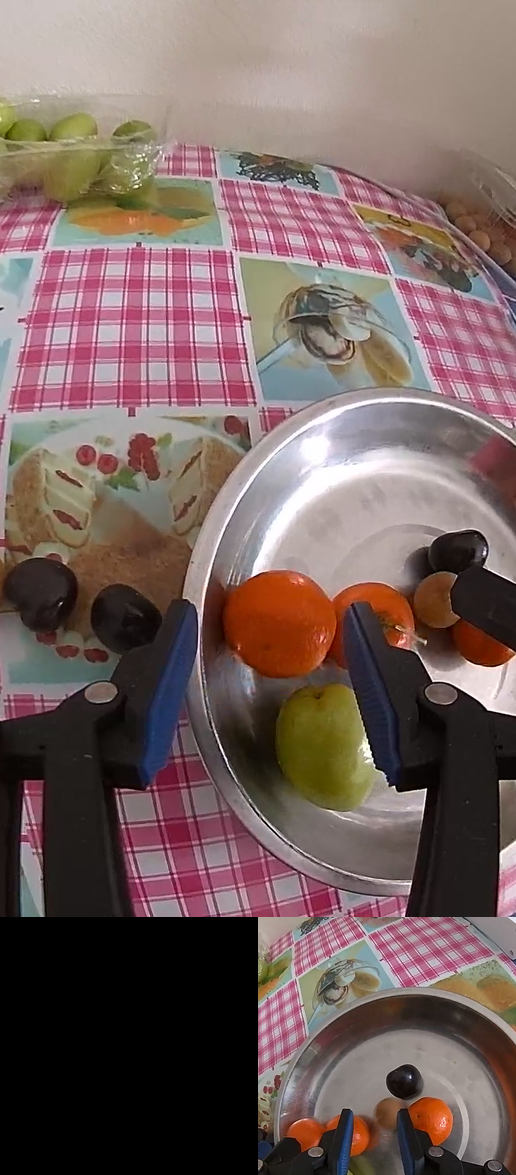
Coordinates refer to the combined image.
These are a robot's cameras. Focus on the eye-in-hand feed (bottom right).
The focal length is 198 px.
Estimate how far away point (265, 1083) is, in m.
0.234
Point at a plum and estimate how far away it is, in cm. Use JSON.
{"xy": [404, 1082], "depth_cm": 14.9}
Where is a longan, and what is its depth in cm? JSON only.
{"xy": [387, 1112], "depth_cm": 15.9}
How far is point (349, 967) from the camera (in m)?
0.237
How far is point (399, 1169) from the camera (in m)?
0.154
